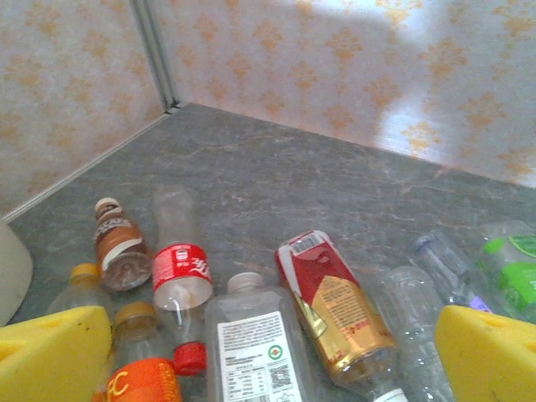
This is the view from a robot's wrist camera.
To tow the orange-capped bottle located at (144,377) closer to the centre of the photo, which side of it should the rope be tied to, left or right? right
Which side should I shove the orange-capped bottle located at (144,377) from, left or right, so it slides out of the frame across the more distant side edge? left
